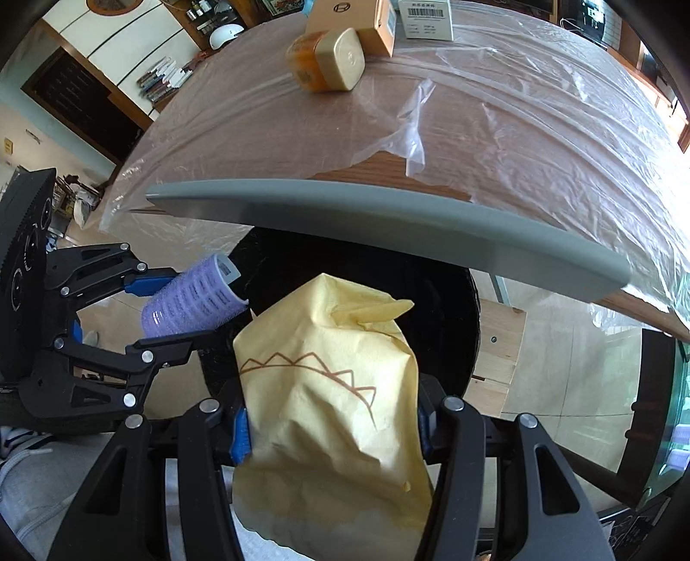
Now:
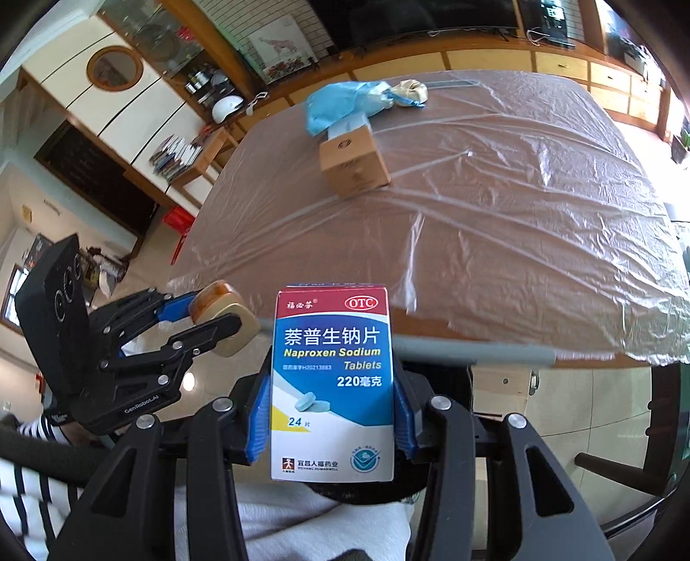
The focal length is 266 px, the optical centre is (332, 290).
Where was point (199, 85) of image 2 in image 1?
[200, 12]
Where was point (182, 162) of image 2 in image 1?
[170, 84]
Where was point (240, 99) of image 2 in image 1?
[241, 28]
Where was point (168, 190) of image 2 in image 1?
[151, 112]
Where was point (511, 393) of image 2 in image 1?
[499, 355]
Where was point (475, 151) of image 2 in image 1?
[500, 51]
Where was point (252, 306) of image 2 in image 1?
[191, 178]
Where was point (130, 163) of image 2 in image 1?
[117, 84]
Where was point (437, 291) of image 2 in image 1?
[454, 155]
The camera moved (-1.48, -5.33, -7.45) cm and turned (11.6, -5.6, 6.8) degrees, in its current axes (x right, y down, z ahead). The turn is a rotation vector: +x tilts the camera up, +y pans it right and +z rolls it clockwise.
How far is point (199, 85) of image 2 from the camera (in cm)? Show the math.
In image 1: (200, 12)
Lens distortion: too large to triangulate
Estimated depth ≈ 150.8 cm
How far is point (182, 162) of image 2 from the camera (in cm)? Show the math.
In image 1: (170, 84)
Lens distortion: too large to triangulate
Estimated depth ≈ 143.5 cm
